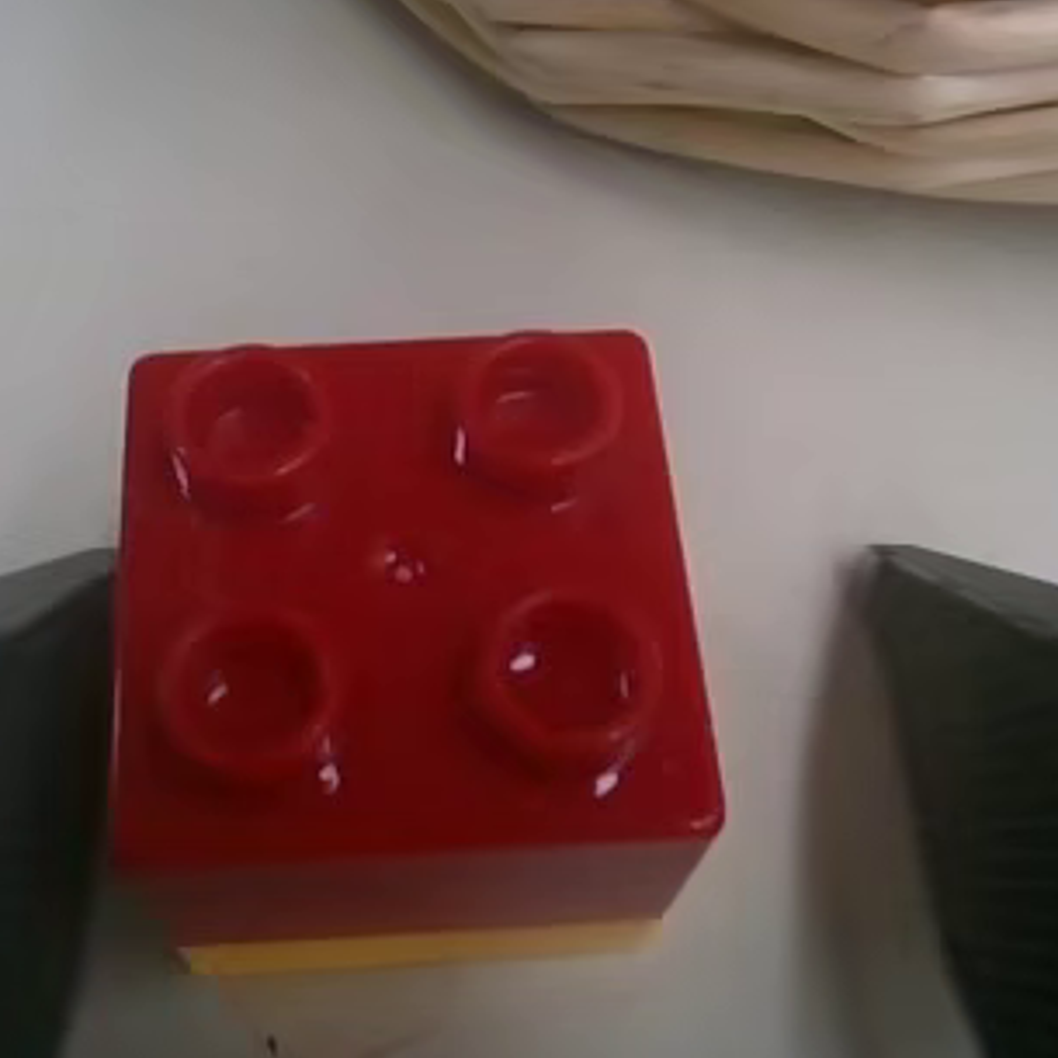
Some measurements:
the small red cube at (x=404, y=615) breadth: 3 cm
